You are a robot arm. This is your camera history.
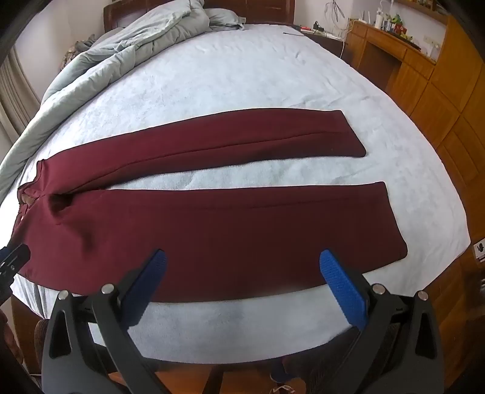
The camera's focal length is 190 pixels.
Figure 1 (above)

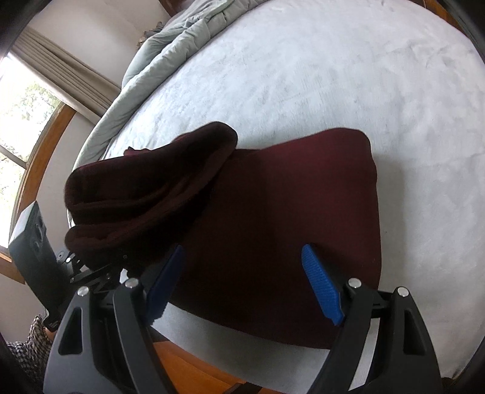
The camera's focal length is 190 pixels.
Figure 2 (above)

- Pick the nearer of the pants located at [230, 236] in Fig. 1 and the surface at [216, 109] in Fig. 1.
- the pants located at [230, 236] in Fig. 1
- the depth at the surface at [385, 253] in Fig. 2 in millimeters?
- 97 millimeters
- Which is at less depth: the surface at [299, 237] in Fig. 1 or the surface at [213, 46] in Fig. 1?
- the surface at [299, 237] in Fig. 1
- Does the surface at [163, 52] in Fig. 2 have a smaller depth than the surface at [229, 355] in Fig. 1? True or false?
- false
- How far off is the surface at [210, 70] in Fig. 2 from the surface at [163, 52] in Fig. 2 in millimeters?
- 447 millimeters
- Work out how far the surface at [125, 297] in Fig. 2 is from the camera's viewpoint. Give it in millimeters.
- 61 millimeters
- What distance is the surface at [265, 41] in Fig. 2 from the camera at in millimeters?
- 358 millimeters
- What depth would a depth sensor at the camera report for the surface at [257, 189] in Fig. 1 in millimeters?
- 253 millimeters
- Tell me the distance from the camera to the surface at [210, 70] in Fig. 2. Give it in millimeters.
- 438 millimeters
